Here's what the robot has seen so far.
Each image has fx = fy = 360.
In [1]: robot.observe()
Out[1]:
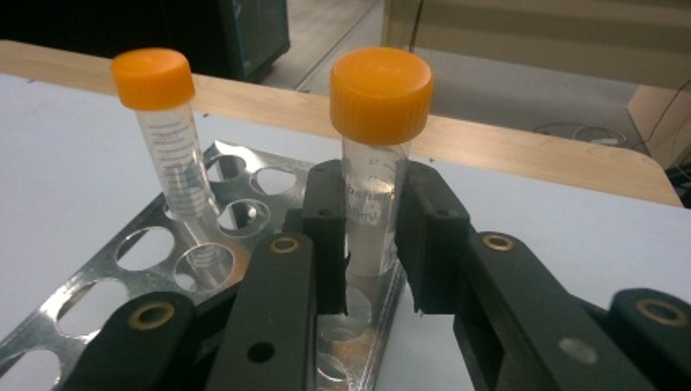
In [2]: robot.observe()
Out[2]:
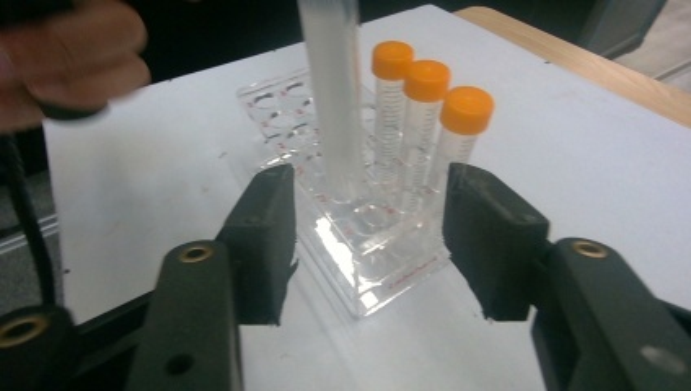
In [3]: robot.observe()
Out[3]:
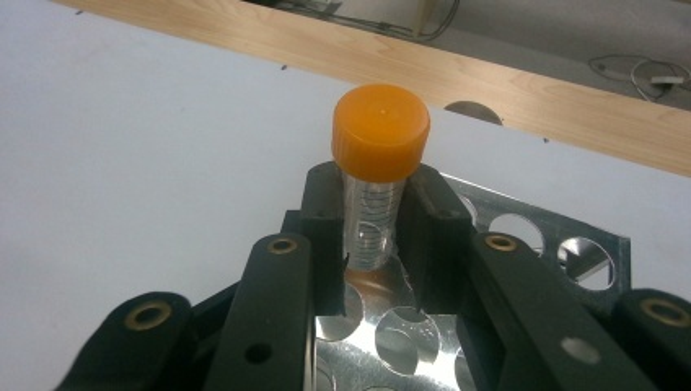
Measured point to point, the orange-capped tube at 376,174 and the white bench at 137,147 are 217 millimetres apart.
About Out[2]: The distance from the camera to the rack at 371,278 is 184 millimetres.
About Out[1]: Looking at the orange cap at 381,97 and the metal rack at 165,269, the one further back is the metal rack.
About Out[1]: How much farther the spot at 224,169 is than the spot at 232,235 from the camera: 29 millimetres.
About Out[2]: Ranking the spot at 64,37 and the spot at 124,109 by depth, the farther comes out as the spot at 124,109.
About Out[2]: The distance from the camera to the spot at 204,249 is 73 millimetres.
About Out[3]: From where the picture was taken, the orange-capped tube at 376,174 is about 70 millimetres away.
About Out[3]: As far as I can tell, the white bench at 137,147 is 231 millimetres from the camera.
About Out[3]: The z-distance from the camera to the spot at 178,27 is 337 millimetres.
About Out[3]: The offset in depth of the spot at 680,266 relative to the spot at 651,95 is -1160 millimetres.
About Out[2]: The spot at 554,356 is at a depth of 67 millimetres.
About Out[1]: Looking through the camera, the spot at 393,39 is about 1369 millimetres away.
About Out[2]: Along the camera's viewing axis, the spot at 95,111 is 135 millimetres out.
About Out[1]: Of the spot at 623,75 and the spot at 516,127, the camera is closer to the spot at 623,75.
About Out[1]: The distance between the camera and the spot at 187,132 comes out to 113 millimetres.
